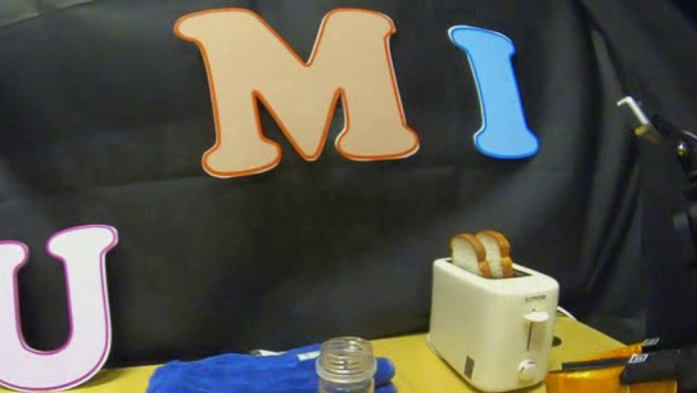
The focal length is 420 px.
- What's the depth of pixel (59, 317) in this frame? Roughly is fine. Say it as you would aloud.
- four hundred ninety-nine millimetres
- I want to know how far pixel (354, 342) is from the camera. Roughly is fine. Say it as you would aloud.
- two hundred fifty-one millimetres
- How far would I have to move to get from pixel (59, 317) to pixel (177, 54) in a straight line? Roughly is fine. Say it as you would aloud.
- five hundred seven millimetres
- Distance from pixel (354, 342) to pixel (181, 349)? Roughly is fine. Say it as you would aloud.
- four hundred sixty-eight millimetres
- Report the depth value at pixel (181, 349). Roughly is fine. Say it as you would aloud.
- five hundred eighty-five millimetres
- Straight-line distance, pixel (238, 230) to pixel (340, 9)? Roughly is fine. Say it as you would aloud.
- four hundred thirty-nine millimetres
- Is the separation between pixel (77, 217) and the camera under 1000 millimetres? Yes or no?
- yes
